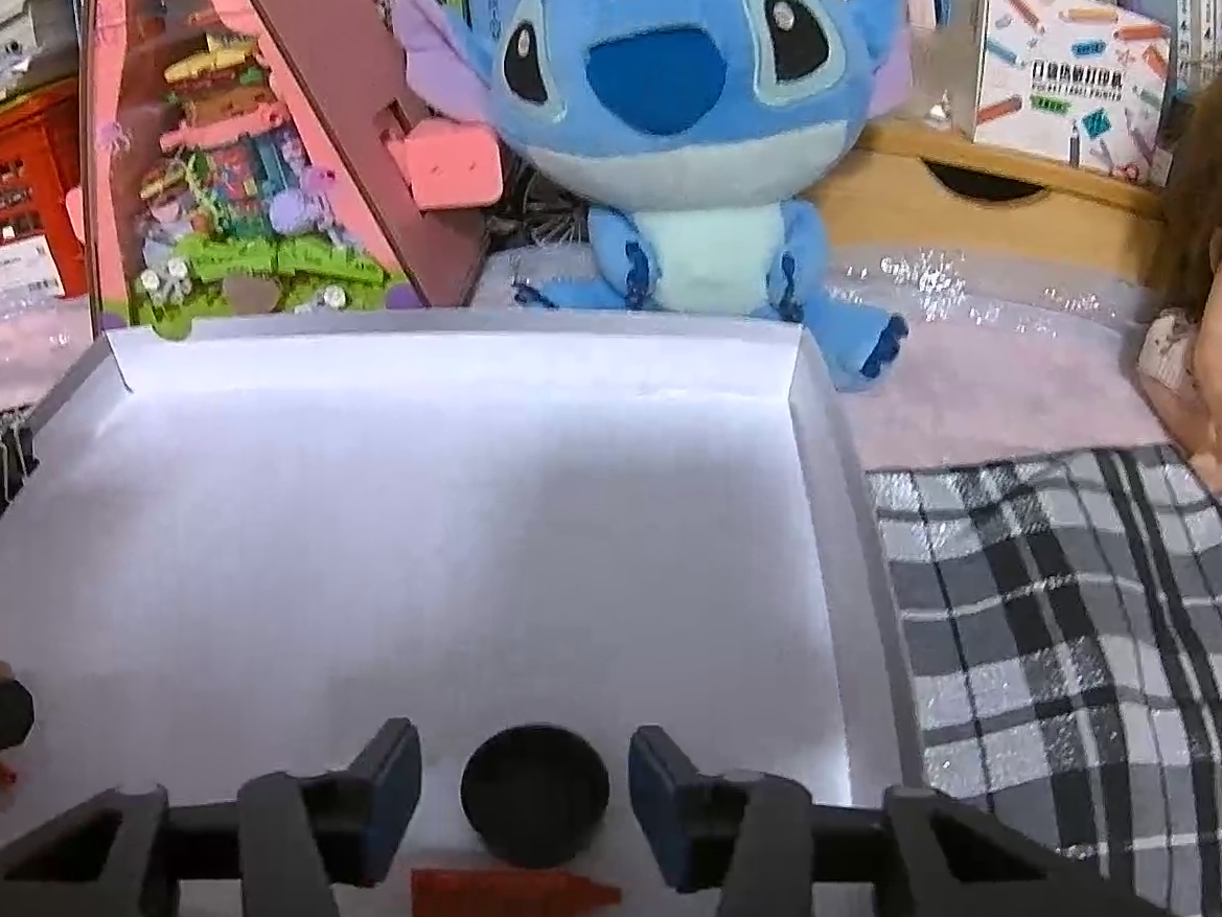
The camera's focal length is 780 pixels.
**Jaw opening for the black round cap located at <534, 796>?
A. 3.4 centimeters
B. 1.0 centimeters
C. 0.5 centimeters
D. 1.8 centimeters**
A

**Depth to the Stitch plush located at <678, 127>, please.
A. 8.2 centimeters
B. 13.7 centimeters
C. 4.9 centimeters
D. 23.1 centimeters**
D

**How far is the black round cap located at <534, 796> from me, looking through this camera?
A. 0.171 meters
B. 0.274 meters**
A

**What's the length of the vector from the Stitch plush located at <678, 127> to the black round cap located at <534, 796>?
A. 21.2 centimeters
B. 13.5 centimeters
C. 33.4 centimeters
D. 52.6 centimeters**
A

